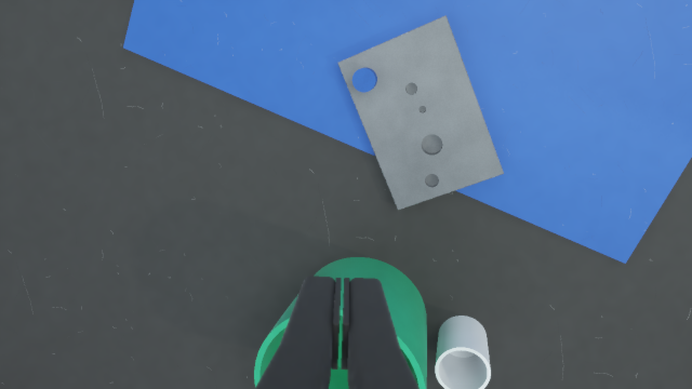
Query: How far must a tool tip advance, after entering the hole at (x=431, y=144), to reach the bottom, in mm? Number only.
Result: 7
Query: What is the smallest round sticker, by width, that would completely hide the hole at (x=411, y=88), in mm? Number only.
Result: 8
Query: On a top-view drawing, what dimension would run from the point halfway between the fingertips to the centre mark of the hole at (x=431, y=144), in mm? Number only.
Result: 18
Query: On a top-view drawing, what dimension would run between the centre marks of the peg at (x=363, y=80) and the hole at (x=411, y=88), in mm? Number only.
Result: 32
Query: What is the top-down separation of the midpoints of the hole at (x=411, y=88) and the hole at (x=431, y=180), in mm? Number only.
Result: 65
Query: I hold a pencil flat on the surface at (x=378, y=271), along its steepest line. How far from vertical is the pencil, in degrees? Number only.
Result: 4
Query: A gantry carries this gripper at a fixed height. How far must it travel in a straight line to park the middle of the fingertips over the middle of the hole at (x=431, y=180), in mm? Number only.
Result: 42
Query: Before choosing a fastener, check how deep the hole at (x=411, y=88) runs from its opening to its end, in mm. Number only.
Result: 4
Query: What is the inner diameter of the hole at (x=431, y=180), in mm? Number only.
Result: 10
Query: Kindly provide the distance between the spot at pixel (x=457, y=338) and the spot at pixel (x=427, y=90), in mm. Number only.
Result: 175
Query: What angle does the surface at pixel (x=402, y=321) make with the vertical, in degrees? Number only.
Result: 2
